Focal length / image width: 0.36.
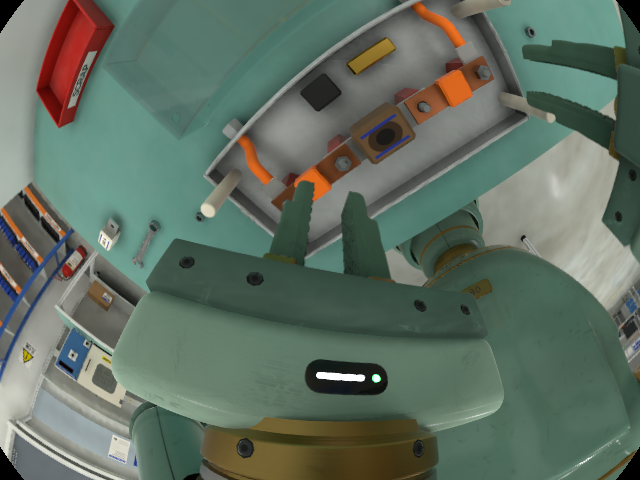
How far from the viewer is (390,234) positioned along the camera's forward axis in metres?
0.309

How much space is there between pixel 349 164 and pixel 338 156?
0.46 inches

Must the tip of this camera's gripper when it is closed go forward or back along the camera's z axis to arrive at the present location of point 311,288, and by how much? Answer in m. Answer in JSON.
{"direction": "back", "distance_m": 0.088}

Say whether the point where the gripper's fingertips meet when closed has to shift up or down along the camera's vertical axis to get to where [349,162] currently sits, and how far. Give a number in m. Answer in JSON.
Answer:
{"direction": "up", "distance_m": 0.039}

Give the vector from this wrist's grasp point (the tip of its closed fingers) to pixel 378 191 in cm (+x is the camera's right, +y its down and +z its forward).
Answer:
(6.4, -3.1, 11.2)

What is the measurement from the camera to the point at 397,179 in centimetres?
25.1

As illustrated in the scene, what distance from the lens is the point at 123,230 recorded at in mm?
326

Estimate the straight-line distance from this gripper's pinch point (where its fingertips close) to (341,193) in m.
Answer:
0.122

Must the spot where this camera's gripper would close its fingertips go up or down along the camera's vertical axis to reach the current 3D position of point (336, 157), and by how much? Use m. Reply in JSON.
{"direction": "up", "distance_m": 0.045}

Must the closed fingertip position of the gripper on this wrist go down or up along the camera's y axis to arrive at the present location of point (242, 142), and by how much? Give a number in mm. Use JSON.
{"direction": "up", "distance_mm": 73}

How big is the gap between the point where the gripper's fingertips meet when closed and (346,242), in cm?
4.1

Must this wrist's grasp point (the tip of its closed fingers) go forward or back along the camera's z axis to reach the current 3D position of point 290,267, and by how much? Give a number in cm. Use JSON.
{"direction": "back", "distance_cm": 8.4}

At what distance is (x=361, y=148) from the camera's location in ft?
0.573

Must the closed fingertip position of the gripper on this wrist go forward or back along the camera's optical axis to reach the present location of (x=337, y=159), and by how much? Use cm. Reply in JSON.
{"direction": "forward", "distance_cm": 3.6}

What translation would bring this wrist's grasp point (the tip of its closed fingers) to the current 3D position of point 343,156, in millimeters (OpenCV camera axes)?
(14, -43, 34)

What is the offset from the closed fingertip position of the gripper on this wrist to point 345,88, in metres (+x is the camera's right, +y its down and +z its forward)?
(0.019, -0.121, 0.040)

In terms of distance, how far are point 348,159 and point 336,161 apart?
0.034 feet

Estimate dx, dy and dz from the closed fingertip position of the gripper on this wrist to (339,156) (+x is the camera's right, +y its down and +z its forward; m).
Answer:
(0.011, -0.044, 0.036)

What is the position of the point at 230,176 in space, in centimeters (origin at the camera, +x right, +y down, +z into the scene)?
(-9.8, -6.9, 23.2)
